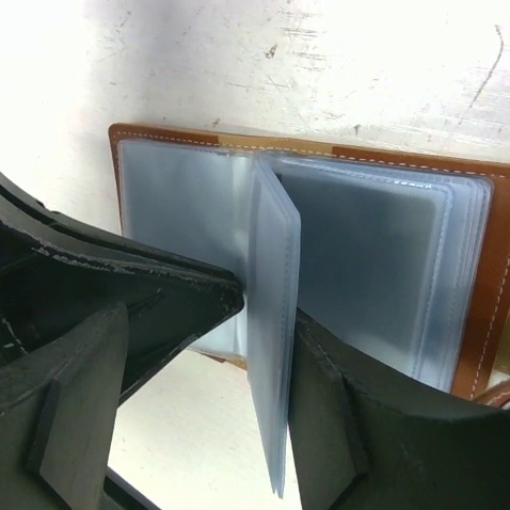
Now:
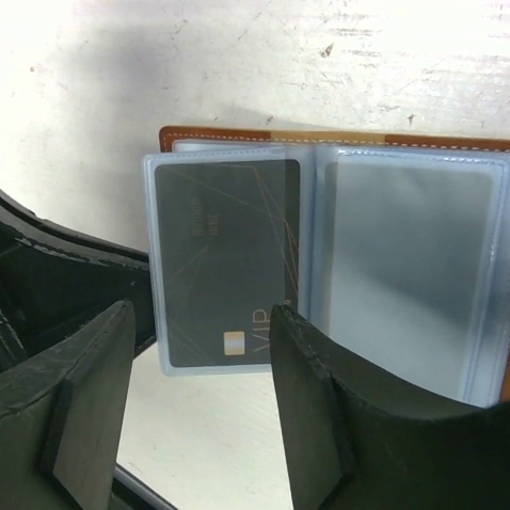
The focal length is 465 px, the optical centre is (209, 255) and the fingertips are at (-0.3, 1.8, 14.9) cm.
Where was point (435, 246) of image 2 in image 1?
[379, 270]
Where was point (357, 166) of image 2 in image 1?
[303, 181]
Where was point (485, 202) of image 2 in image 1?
[428, 228]
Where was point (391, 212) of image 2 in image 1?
[336, 232]
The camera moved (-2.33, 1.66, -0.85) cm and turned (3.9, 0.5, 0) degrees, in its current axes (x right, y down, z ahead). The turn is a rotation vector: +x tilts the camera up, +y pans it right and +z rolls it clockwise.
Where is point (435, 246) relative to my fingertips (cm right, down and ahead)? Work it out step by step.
In image 1: (379, 270)
Lens distortion: small
Without the rotation = (379, 270) rotated by (-3.9, -0.5, 0) degrees = (375, 302)
Parallax in x = 375 - 435 = -60 px
Pixels from centre = 375 - 209 = 166 px
Depth = (focal length * move right - pixels from centre * move ahead) / parallax = (465 * (-2.33) - 166 * (-0.85)) / (-60) = (-1083.45 - (-141.1)) / (-60) = -942.35 / (-60) = 15.7 cm
Right of the camera = (x - centre x) * depth / focal length = (435 - 209) * 15.7 / 465 = 7.6 cm
Down from the camera = (y - centre y) * depth / focal length = (246 - 255) * 15.7 / 465 = -0.3 cm
From the fingertips = (right, down, depth) - fingertips = (7.6, -0.3, 15.7) - (-0.3, 1.8, 14.9) = (7.9, -2.1, 0.8) cm
Between the fingers? no
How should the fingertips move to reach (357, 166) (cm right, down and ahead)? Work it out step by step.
In image 1: (303, 181)
Lens distortion: small
Without the rotation = (303, 181) rotated by (-3.9, -0.5, 0) degrees = (298, 213)
Parallax in x = 298 - 357 = -59 px
Pixels from centre = 298 - 209 = 89 px
Depth = (focal length * move right - pixels from centre * move ahead) / parallax = (465 * (-2.33) - 89 * (-0.85)) / (-59) = (-1083.45 - (-75.65)) / (-59) = -1007.8 / (-59) = 17.1 cm
Right of the camera = (x - centre x) * depth / focal length = (357 - 209) * 17.1 / 465 = 5.4 cm
Down from the camera = (y - centre y) * depth / focal length = (166 - 255) * 17.1 / 465 = -3.3 cm
From the fingertips = (right, down, depth) - fingertips = (5.4, -3.3, 17.1) - (-0.3, 1.8, 14.9) = (5.7, -5.1, 2.2) cm
Between the fingers? no
